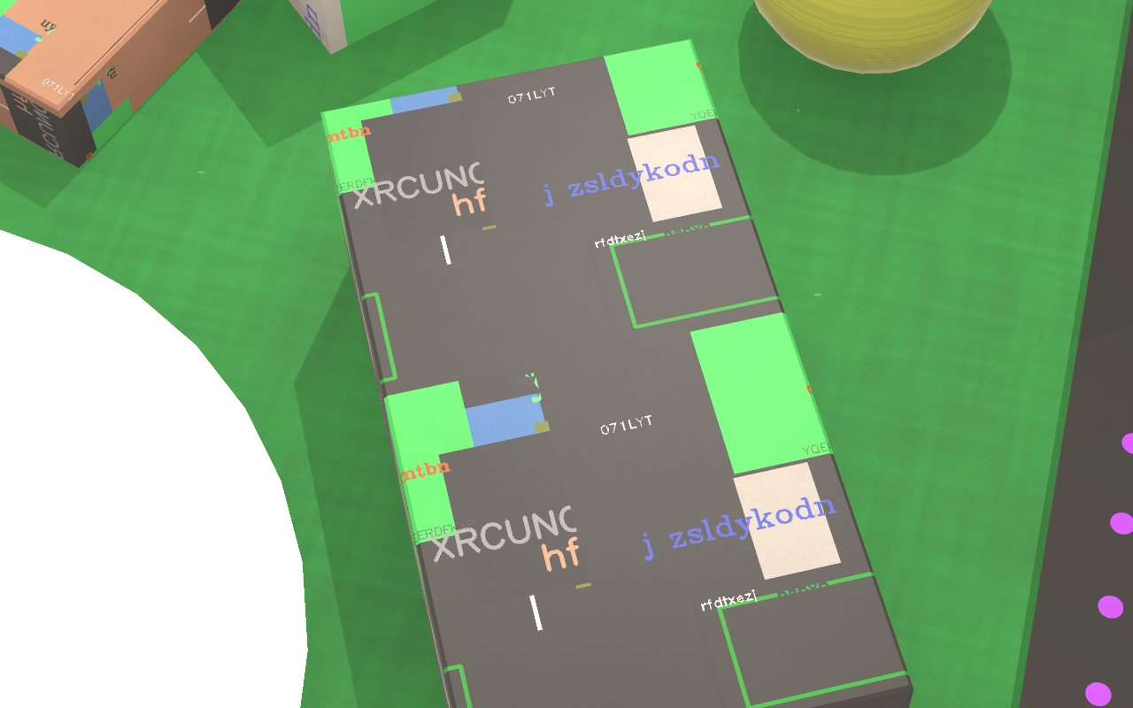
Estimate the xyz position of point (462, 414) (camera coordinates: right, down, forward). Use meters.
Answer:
(-0.022, 0.013, 0.462)

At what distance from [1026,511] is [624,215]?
12.0cm

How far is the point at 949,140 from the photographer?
0.57m

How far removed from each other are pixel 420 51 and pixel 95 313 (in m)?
0.12

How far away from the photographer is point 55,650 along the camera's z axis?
19.68 inches

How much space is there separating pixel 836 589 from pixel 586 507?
53 millimetres

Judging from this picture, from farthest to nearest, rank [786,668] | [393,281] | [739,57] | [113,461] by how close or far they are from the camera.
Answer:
[739,57] > [113,461] > [393,281] > [786,668]

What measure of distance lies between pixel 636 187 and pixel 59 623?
16.4 centimetres

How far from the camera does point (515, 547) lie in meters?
0.45

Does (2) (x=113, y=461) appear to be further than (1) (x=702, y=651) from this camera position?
Yes

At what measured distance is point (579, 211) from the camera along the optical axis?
488 mm

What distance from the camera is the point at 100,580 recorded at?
19.94 inches

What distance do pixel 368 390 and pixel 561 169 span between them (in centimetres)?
8.2

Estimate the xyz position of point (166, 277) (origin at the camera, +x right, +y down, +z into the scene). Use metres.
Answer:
(-0.101, -0.019, 0.558)

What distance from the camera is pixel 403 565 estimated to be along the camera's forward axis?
1.685 feet

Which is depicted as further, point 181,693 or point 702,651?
point 181,693

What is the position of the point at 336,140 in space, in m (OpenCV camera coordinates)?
(-0.052, -0.048, 0.500)

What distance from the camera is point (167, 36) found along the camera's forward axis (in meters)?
0.58

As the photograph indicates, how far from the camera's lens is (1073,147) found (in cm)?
57.2

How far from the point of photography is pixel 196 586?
498mm

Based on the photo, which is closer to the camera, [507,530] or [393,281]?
[507,530]

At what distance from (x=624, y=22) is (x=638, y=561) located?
0.20m

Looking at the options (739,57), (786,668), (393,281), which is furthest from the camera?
(739,57)
